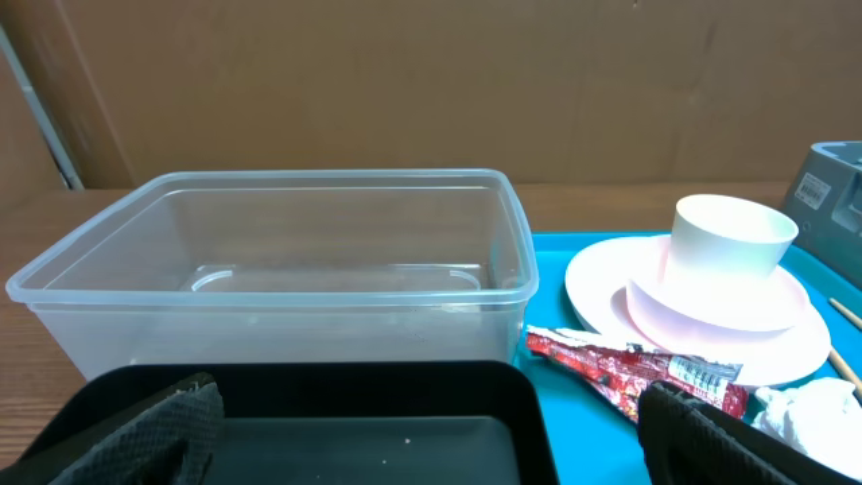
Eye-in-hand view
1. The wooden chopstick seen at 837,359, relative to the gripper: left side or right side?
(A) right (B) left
A
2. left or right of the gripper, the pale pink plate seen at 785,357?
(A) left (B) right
B
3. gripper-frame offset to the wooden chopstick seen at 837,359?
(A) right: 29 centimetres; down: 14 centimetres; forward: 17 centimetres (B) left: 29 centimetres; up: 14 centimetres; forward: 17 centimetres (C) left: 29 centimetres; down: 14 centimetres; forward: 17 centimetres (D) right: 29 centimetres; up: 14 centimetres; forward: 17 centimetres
A
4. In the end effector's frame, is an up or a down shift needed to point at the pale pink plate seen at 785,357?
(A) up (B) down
B
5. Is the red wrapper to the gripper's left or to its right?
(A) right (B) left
A
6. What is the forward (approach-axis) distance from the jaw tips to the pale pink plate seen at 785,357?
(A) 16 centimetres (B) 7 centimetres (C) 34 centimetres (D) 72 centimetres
A
